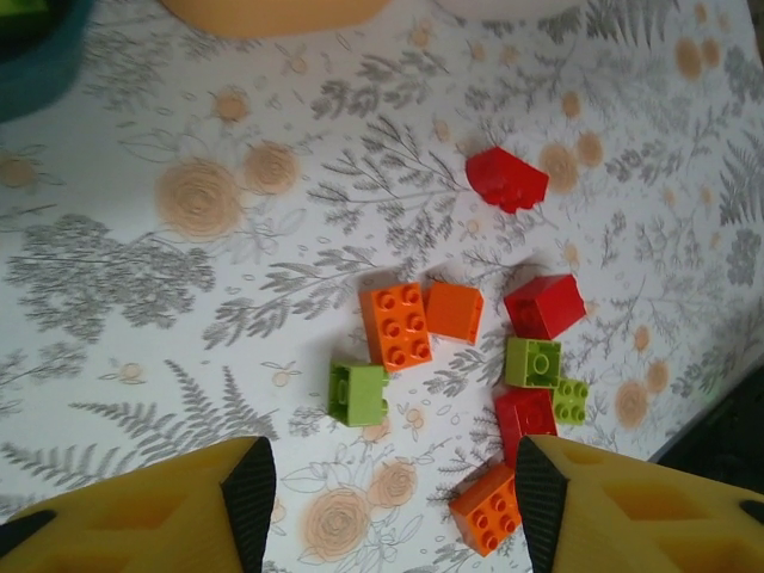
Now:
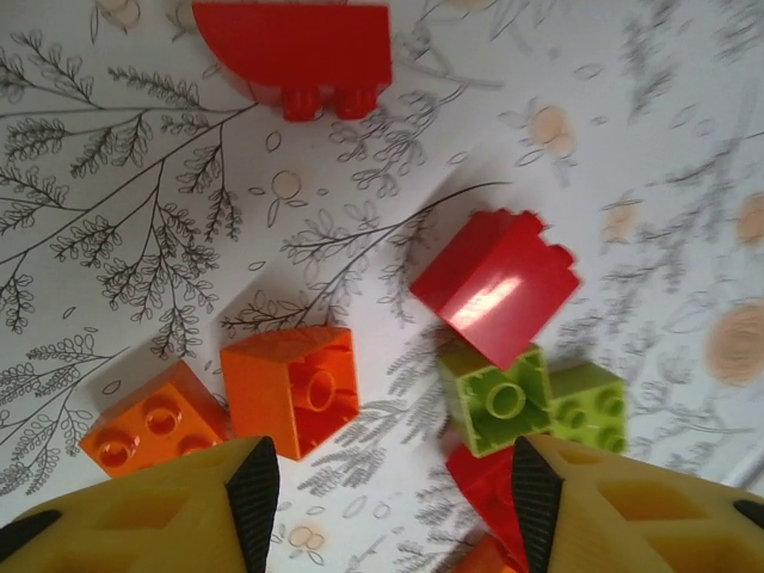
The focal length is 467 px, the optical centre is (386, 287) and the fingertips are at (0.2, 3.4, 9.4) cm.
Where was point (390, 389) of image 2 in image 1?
[481, 347]
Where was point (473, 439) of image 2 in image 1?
[525, 377]
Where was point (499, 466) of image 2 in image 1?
[532, 397]
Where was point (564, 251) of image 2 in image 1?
[580, 298]
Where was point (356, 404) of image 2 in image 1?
[474, 339]
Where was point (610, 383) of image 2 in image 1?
[580, 383]
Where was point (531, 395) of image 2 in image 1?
[552, 367]
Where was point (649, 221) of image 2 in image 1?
[601, 317]
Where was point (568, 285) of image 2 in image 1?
[581, 312]
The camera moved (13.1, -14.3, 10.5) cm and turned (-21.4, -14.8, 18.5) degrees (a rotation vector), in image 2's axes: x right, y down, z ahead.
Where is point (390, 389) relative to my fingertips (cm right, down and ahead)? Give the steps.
In image 1: (481, 347)
Lens distortion: small
Without the rotation = (481, 347) rotated by (21.4, 14.8, -18.5) degrees = (608, 109)
Shift in y = 109 - 389 = -280 px
Pixels from centre = 109 - 287 = -178 px
Depth = (focal length · move down - pixels from centre · move ahead) / shift = (467 · (-14.3) - (-178) · 10.5) / (-280) = (-6678.1 - (-1869)) / (-280) = -4809.1 / (-280) = 17.2 cm
Right of the camera = (x - centre x) · depth / focal length = (390 - 386) · 17.2 / 467 = 0.1 cm
Down from the camera = (y - centre y) · depth / focal length = (389 - 287) · 17.2 / 467 = 3.8 cm
From the fingertips = (right, down, depth) - fingertips = (0.1, 3.8, 17.2) - (0.2, 3.4, 9.4) = (-0.1, 0.4, 7.8) cm
Between the fingers? no
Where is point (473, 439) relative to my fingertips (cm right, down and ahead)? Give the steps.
In image 1: (525, 377)
Lens distortion: small
Without the rotation = (525, 377) rotated by (21.4, 14.8, -18.5) degrees = (669, 125)
Shift in y = 125 - 439 = -314 px
Pixels from centre = 125 - 287 = -162 px
Depth = (focal length · move down - pixels from centre · move ahead) / shift = (467 · (-14.3) - (-162) · 10.5) / (-314) = (-6678.1 - (-1701)) / (-314) = -4977.1 / (-314) = 15.9 cm
Right of the camera = (x - centre x) · depth / focal length = (473 - 386) · 15.9 / 467 = 3.0 cm
Down from the camera = (y - centre y) · depth / focal length = (439 - 287) · 15.9 / 467 = 5.2 cm
From the fingertips = (right, down, depth) - fingertips = (3.0, 5.2, 15.9) - (0.2, 3.4, 9.4) = (2.8, 1.8, 6.5) cm
Between the fingers? no
